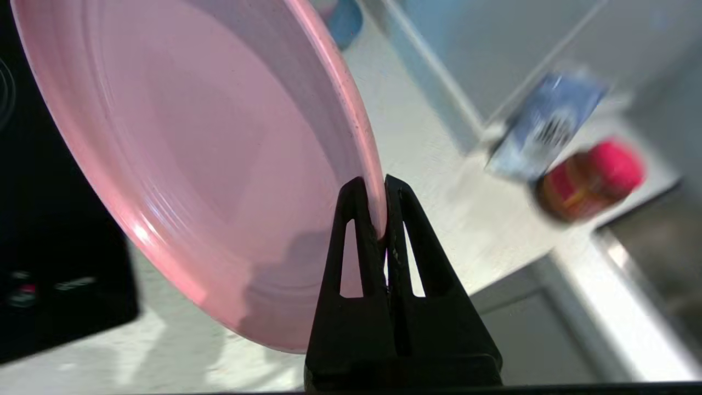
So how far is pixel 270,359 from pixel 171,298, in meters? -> Approx. 0.100 meters
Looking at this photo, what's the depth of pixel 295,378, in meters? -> Approx. 0.305 meters
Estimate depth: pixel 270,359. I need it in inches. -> Approx. 12.0 inches
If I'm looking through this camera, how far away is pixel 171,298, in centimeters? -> Approx. 30.7 centimeters
